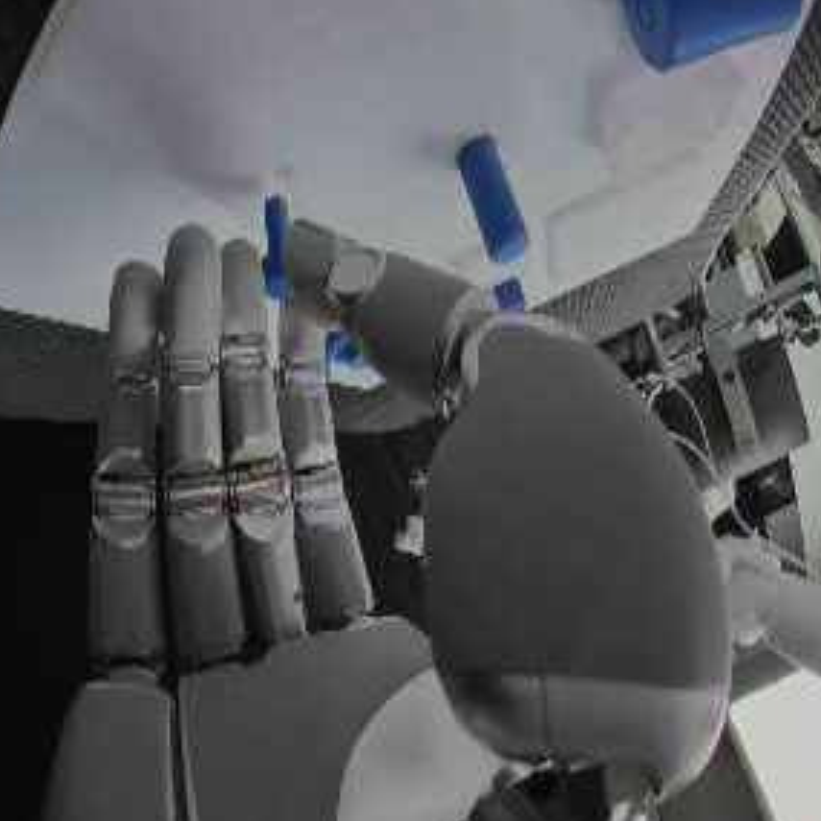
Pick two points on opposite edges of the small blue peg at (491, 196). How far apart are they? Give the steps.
Actual size: about 4.2 cm
Opposite edges: (471, 138), (514, 261)
Apparent size = sqrt((514 - 471)^2 + (261 - 138)^2) = 130 px
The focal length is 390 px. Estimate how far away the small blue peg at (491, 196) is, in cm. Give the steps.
Distance = focal length * actual size / apparent size = 390 * 4.2 / 130 = 12.6 cm
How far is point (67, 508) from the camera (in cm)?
26.0
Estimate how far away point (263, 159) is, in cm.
11.9
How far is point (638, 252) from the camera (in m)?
0.314
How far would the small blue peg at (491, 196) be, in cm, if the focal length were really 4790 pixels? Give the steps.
Distance = focal length * actual size / apparent size = 4790 * 4.2 / 130 = 154.8 cm
